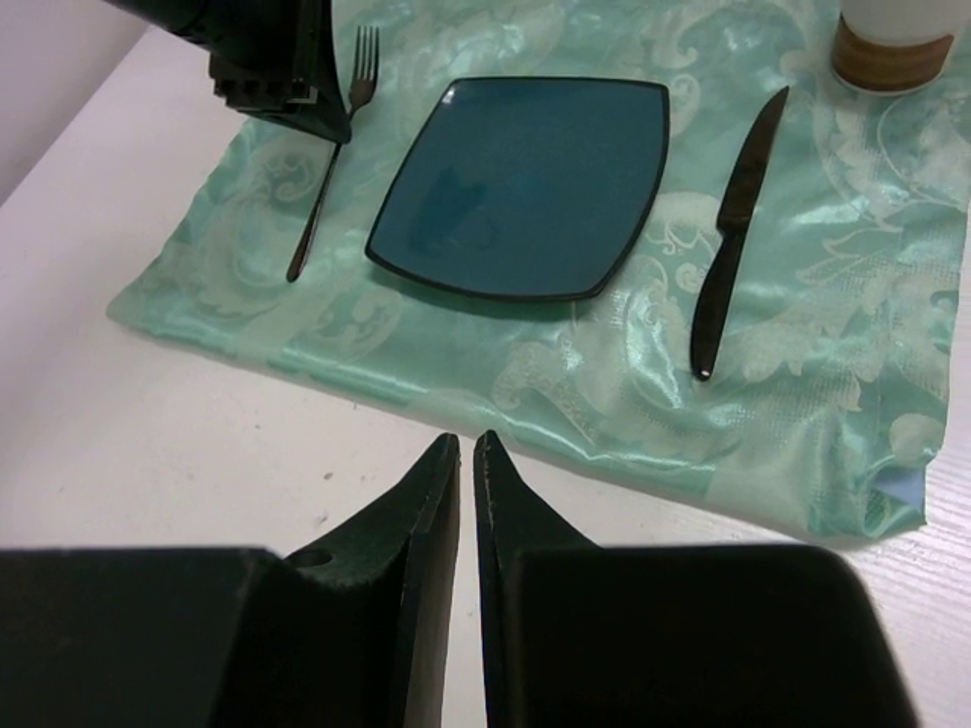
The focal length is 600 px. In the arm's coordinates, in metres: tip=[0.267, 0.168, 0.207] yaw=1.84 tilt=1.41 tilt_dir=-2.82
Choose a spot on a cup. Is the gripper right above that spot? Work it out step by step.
Cup: pixel (895, 44)
Spot straight below the gripper: (584, 579)
Error right in the image ≈ 0.209 m
Error up in the image ≈ 0.268 m
Image right, in the arm's axes = (cos(yaw), sin(yaw)) = (cos(1.84), sin(1.84)) = (-0.266, 0.964)
Image up, in the arm's axes = (-sin(yaw), cos(yaw)) = (-0.964, -0.266)
Move = error right × image right + error up × image up = 0.209 × (-0.266, 0.964) + 0.268 × (-0.964, -0.266) = (-0.314, 0.130) m
New position = tip + move = (0.267, 0.168) + (-0.314, 0.130) = (-0.047, 0.298) m
Distance to move = √((-0.314)² + 0.130²) = 0.340 m
Lined up (within 0.02 m)? 0.340 ≥ 0.02, so no
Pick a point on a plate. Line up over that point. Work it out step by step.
Plate: pixel (521, 197)
Spot straight below the gripper: (584, 579)
Error right in the image ≈ -0.017 m
Error up in the image ≈ 0.236 m
Image right, in the arm's axes = (cos(yaw), sin(yaw)) = (cos(1.84), sin(1.84)) = (-0.266, 0.964)
Image up, in the arm's axes = (-sin(yaw), cos(yaw)) = (-0.964, -0.266)
Move = error right × image right + error up × image up = -0.017 × (-0.266, 0.964) + 0.236 × (-0.964, -0.266) = (-0.223, -0.079) m
New position = tip + move = (0.267, 0.168) + (-0.223, -0.079) = (0.044, 0.089) m
Distance to move = √((-0.223)² + (-0.079)²) = 0.237 m
Lined up already (within 0.02 m)? 0.237 ≥ 0.02, so no
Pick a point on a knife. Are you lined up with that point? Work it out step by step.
Knife: pixel (744, 188)
Spot straight below the gripper: (584, 579)
Error right in the image ≈ 0.119 m
Error up in the image ≈ 0.218 m
Image right, in the arm's axes = (cos(yaw), sin(yaw)) = (cos(1.84), sin(1.84)) = (-0.266, 0.964)
Image up, in the arm's axes = (-sin(yaw), cos(yaw)) = (-0.964, -0.266)
Move = error right × image right + error up × image up = 0.119 × (-0.266, 0.964) + 0.218 × (-0.964, -0.266) = (-0.242, 0.057) m
New position = tip + move = (0.267, 0.168) + (-0.242, 0.057) = (0.025, 0.225) m
Distance to move = √((-0.242)² + 0.057²) = 0.249 m
Lined up (within 0.02 m)? 0.249 ≥ 0.02, so no
